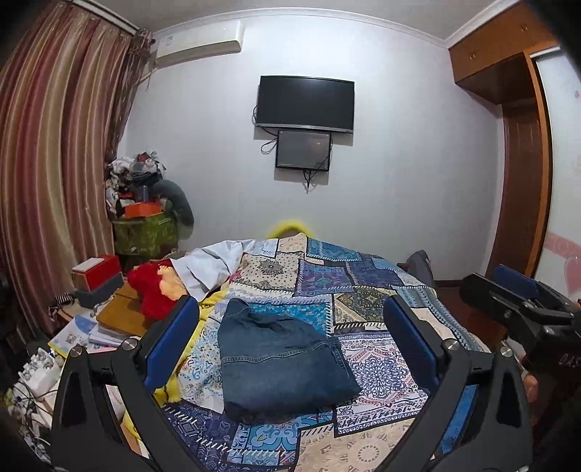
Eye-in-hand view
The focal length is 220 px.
How much farther off is the spot at (268, 223) than the TV located at (305, 104)? Answer in a sentence. Answer: The spot at (268, 223) is farther by 0.32 m.
More than 2 m between the camera and the white cloth located at (207, 267)? Answer: Nope.
Identify whichever of the jeans located at (281, 357) and the red plush toy located at (152, 289) lies farther from the camera. Answer in a sentence. Answer: The red plush toy lies farther out.
Say whether the spot at (422, 259) is located less than 3 m from the camera that shot this. Answer: Yep.
which one is more distant the spot at (379, 230) or the spot at (303, 356)
Tell me briefly. Answer: the spot at (379, 230)
Estimate, in the real 3D scene, the distance from the jeans located at (281, 357) to the spot at (388, 252). Tell me briefly. Answer: Around 1.64 m.
